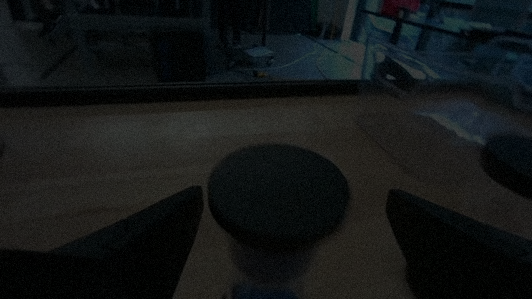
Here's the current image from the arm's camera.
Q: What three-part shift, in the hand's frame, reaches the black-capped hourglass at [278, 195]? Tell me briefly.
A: Shift 0.3 inches left, 0.6 inches up and 0.9 inches back.
